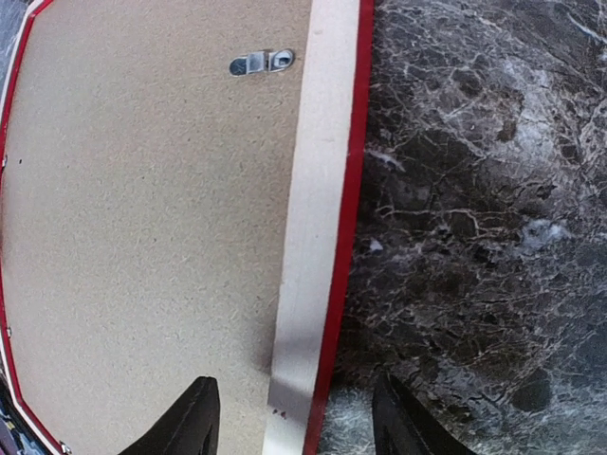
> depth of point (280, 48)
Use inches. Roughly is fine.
4 in.
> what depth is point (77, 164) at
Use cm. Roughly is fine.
15 cm.
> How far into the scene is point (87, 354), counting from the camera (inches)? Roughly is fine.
6 in.
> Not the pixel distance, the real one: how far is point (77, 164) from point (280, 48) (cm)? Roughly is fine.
12 cm.
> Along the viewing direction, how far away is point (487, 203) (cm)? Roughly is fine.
9 cm.
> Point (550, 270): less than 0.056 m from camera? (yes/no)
No.
